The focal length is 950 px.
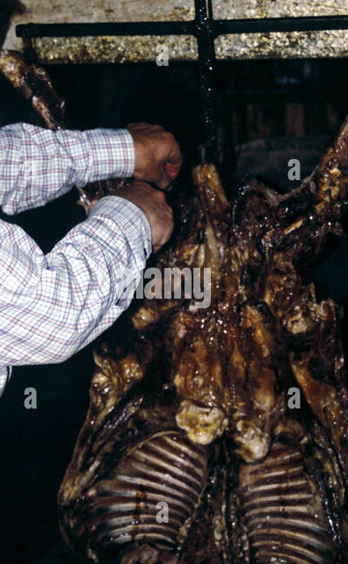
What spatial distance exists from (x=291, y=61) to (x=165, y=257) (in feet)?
7.44

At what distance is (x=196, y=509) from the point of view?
2882 mm

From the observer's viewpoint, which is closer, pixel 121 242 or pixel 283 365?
pixel 121 242

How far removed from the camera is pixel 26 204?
2.97 m

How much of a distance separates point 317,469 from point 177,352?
1.76 ft

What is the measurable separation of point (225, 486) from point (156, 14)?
4.69 ft

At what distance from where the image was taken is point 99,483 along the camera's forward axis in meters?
2.92

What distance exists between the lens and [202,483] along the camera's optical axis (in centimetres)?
287

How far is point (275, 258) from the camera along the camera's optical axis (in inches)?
108

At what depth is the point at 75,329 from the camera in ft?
7.27

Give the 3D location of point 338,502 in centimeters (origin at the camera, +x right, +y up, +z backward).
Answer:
(48, -65, -278)

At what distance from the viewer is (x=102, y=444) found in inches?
116

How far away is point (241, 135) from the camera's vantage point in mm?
5306

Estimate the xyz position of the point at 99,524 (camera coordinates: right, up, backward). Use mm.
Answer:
(-231, -757, -2934)

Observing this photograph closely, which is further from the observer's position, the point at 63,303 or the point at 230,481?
the point at 230,481

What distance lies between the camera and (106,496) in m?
2.92

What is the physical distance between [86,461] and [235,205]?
92 cm

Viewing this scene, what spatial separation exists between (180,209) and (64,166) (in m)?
0.38

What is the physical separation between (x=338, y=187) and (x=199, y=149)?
1.42ft

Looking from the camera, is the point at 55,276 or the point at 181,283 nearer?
the point at 55,276

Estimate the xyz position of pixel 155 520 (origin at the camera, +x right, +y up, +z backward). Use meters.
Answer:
(-0.06, -0.74, -2.90)
